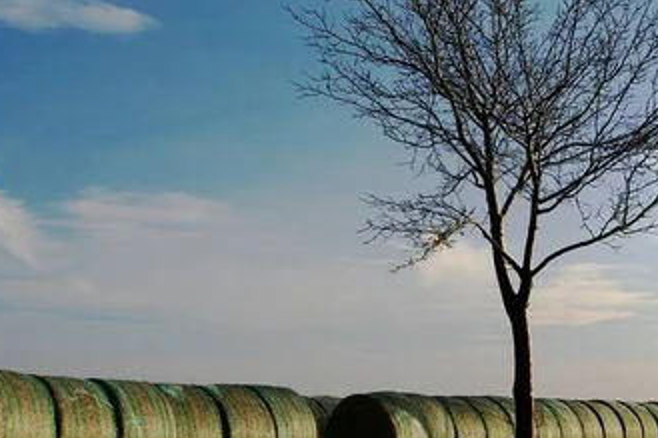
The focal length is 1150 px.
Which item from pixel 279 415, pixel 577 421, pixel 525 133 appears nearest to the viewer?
pixel 525 133

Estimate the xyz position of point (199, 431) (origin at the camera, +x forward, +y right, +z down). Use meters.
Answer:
(23.81, -2.70, 4.39)

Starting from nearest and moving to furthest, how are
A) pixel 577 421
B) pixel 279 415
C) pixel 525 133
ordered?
pixel 525 133
pixel 279 415
pixel 577 421

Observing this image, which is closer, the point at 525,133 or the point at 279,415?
the point at 525,133

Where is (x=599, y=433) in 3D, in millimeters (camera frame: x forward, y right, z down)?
(38917, 9064, 7189)

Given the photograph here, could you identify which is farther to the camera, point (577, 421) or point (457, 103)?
point (577, 421)

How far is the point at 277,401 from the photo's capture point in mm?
26377

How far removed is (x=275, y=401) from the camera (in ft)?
86.3

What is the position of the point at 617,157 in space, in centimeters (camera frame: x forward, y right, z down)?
(1516, 376, -81)

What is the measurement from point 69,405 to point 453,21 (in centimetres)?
1089

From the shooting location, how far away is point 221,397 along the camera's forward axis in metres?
25.0

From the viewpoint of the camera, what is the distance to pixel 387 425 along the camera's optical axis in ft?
93.7

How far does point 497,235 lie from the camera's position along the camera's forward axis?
1526cm

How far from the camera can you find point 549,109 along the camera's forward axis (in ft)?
49.7

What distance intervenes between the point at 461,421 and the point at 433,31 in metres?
18.4

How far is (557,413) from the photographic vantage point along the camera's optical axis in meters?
37.1

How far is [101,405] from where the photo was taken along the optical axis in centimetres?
2219

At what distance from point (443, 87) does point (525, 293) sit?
2901 millimetres

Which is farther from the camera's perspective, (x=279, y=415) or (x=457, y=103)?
(x=279, y=415)

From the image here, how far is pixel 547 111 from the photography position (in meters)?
15.1

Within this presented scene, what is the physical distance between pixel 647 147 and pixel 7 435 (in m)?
11.9

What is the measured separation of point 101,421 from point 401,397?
34.2 feet

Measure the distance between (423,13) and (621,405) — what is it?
30.8 metres
